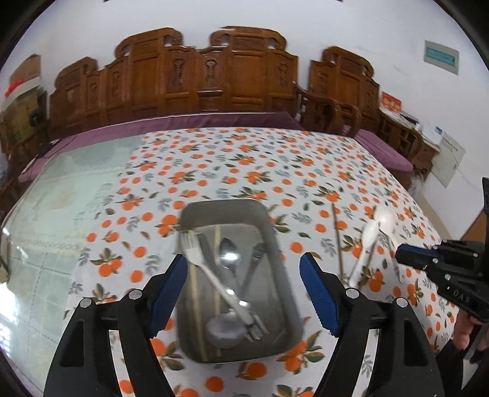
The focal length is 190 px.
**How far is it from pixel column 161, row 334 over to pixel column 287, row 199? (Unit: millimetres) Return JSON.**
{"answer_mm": 315}

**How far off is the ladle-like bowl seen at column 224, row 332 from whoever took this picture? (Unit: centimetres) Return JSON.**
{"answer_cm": 16.8}

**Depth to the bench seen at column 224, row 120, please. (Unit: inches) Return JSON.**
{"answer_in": 38.3}

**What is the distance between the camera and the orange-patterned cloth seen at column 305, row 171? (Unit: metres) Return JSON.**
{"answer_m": 0.444}

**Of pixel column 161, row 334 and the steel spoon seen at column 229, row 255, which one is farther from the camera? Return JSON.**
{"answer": "steel spoon seen at column 229, row 255"}

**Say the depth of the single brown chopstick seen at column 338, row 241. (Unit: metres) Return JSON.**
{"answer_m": 0.294}

